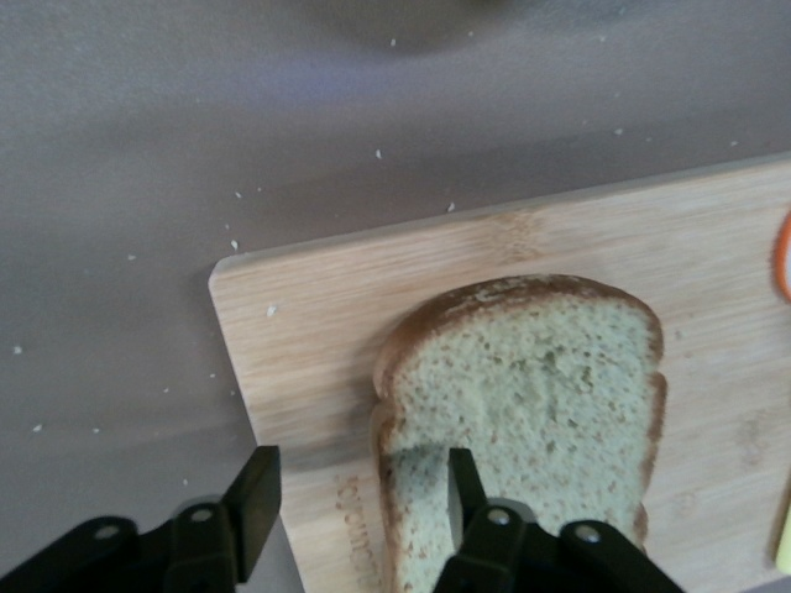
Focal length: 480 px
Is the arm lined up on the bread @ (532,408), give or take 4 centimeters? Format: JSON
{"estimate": false}
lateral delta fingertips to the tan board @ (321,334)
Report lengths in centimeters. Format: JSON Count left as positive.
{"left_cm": 1.4}
